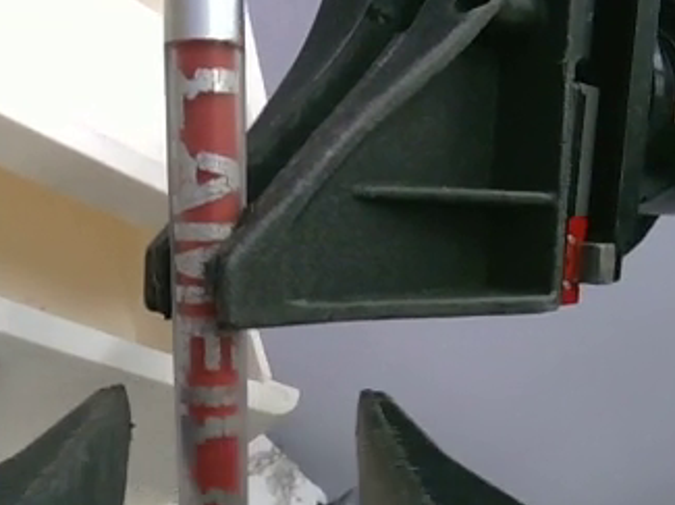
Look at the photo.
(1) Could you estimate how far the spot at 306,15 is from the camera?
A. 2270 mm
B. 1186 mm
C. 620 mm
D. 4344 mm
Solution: C
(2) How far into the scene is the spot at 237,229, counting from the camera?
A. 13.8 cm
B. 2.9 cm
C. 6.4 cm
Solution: A
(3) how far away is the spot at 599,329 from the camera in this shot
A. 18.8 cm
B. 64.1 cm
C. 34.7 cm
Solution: B
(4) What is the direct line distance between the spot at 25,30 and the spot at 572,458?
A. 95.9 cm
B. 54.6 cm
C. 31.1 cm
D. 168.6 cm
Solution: B
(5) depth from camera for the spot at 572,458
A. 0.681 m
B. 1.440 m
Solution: A
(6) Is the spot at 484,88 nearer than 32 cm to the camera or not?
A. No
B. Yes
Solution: B
